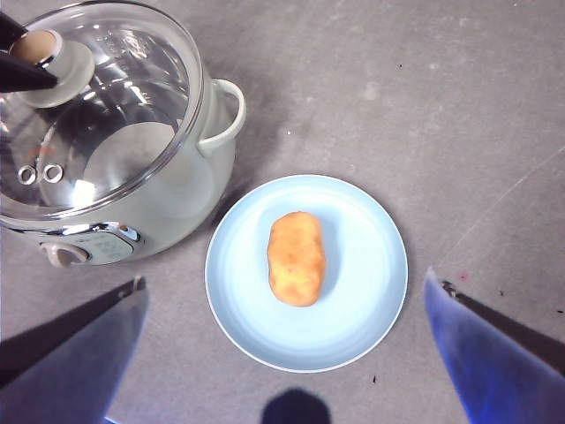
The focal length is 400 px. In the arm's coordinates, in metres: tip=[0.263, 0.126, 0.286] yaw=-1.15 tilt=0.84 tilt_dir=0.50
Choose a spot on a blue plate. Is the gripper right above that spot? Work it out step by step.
Blue plate: at (322, 336)
Going straight down, the gripper lands at: (309, 367)
Error right in the image: about 0.013 m
Error up in the image: about 0.029 m
Image right, in the arm's axes = (cos(yaw), sin(yaw)) = (cos(-1.15), sin(-1.15)) = (0.408, -0.913)
Image up, in the arm's axes = (-sin(yaw), cos(yaw)) = (0.913, 0.408)
Move = error right * image right + error up * image up = 0.013 * (0.408, -0.913) + 0.029 * (0.913, 0.408) = (0.032, 0.000) m
Goal = tip + move = (0.263, 0.126) + (0.032, 0.000) = (0.295, 0.126) m
Distance to move = sqrt(0.032^2 + 0.000^2) = 0.032 m
Lined up (within 0.02 m)? 0.032 >= 0.02, so no
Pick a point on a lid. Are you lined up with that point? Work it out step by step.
Lid: at (75, 155)
Going straight down, the gripper lands at: (309, 367)
Error right in the image: about -0.267 m
Error up in the image: about 0.228 m
Image right, in the arm's axes = (cos(yaw), sin(yaw)) = (cos(-1.15), sin(-1.15)) = (0.408, -0.913)
Image up, in the arm's axes = (-sin(yaw), cos(yaw)) = (0.913, 0.408)
Move = error right * image right + error up * image up = -0.267 * (0.408, -0.913) + 0.228 * (0.913, 0.408) = (0.099, 0.337) m
Goal = tip + move = (0.263, 0.126) + (0.099, 0.337) = (0.362, 0.463) m
Distance to move = sqrt(0.099^2 + 0.337^2) = 0.351 m
Lined up (within 0.02 m)? 0.351 >= 0.02, so no
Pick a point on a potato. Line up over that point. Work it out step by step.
Potato: at (295, 251)
Going straight down, the gripper lands at: (309, 367)
Error right in the image: about -0.011 m
Error up in the image: about 0.096 m
Image right, in the arm's axes = (cos(yaw), sin(yaw)) = (cos(-1.15), sin(-1.15)) = (0.408, -0.913)
Image up, in the arm's axes = (-sin(yaw), cos(yaw)) = (0.913, 0.408)
Move = error right * image right + error up * image up = -0.011 * (0.408, -0.913) + 0.096 * (0.913, 0.408) = (0.083, 0.049) m
Goal = tip + move = (0.263, 0.126) + (0.083, 0.049) = (0.346, 0.175) m
Distance to move = sqrt(0.083^2 + 0.049^2) = 0.096 m
Lined up already (within 0.02 m)? 0.096 >= 0.02, so no
